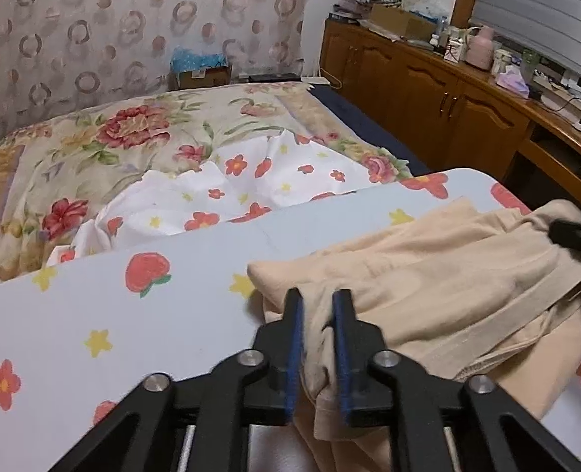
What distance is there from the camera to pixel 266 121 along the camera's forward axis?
0.931 meters

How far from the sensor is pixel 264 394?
0.070 metres

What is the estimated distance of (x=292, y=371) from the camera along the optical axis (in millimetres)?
77

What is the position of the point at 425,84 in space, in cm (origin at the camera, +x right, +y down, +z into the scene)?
(61.5, -70.0, 121.1)

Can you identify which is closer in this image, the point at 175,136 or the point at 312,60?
the point at 175,136

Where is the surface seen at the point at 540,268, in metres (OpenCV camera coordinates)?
(0.140, 0.020, 0.132)

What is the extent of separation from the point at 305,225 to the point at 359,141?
0.729m

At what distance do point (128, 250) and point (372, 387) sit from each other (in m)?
0.192

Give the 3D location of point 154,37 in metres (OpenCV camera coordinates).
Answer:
(-0.785, -1.075, 1.333)

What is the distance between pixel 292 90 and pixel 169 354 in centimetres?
119.9

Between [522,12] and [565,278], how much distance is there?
170.3 cm

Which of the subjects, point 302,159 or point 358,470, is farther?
point 302,159

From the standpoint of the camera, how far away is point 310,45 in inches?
69.92

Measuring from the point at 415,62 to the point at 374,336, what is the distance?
1.519 metres

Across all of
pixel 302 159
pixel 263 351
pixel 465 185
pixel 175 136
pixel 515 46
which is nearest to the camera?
pixel 263 351

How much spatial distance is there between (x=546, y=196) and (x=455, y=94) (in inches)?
23.45

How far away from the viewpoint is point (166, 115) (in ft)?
3.017

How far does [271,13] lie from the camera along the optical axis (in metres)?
1.490

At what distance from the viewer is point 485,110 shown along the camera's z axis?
98.6 centimetres

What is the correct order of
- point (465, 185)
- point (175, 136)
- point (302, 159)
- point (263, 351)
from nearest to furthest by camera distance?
point (263, 351)
point (465, 185)
point (302, 159)
point (175, 136)

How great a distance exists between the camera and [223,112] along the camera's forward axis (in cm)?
95.8

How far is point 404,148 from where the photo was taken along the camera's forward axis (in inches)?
35.54

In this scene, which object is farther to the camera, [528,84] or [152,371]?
[528,84]
